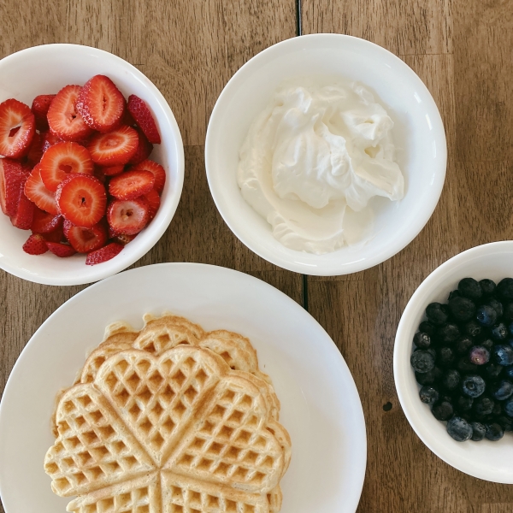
camera-to-whipped cream at (319, 164) distance: 0.486 metres
pixel (107, 103) z distance from camera: 0.480 metres
the waffle at (169, 427) depth value: 0.483 metres
distance from camera to the bowl rim at (297, 254): 0.481 metres
the bowl rim at (297, 254) → the bowl of whipped cream at (325, 154) length: 0.070 metres
